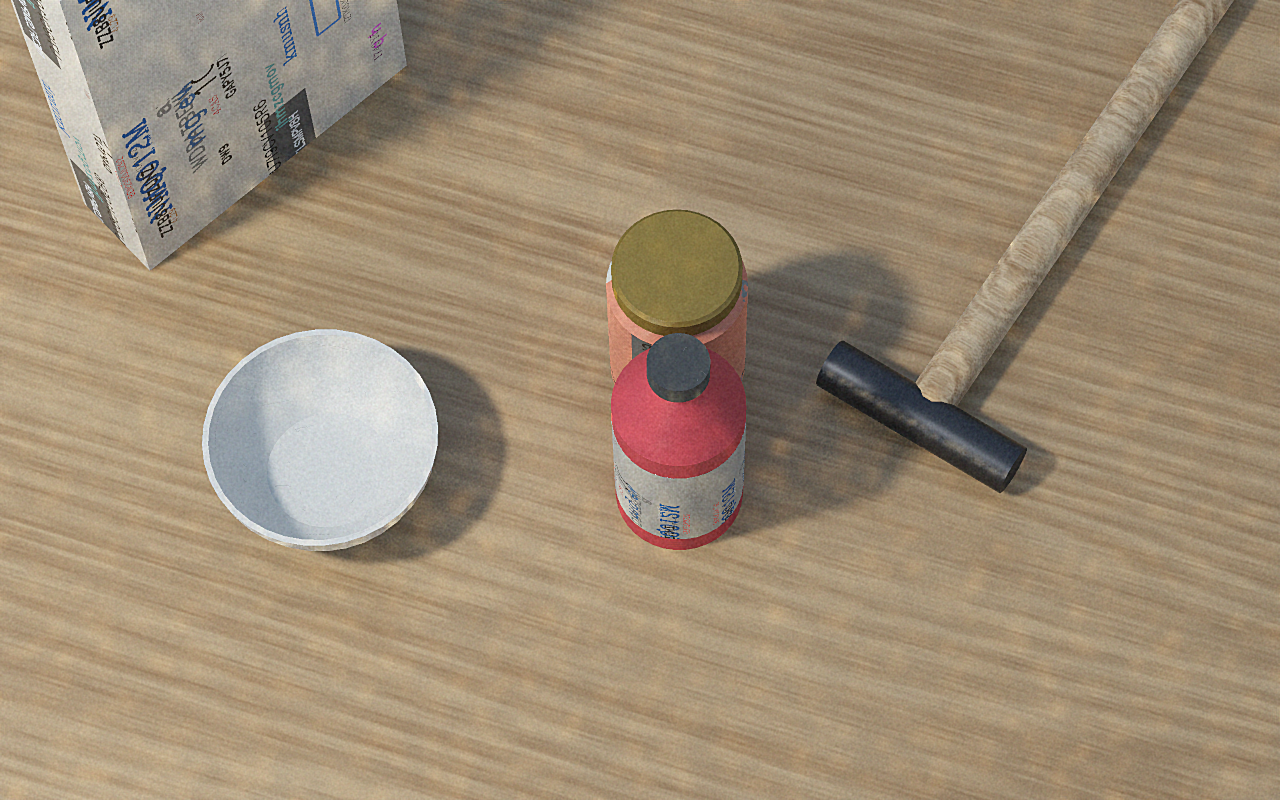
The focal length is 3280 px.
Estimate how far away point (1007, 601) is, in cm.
165.1
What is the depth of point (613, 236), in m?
1.738
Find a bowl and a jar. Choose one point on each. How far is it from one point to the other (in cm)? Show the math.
Bowl: at (320, 439), depth ≈ 168.8 cm
Jar: at (676, 287), depth ≈ 159.4 cm
Gap in the image plane ≈ 19.7 cm
Depth gap = 168.8 - 159.4 = 9.4 cm
Straight-line distance = sqrt(gap in the image plane^2 + depth gap^2) = sqrt(19.7^2 + 9.4^2) = 21.8 cm
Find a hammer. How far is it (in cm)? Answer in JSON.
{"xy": [1019, 273], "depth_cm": 169.8}
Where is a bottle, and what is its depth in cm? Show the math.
Position in the image: (678, 443)
Edge pixels: (613, 441), (744, 441)
Span in the image = 744 - 613 = 131 px
True span ≈ 6.3 cm
Depth = focal length * true span / span in the image = 3280 * 6.3 / 131 = 157.7 cm
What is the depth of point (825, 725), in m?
1.625
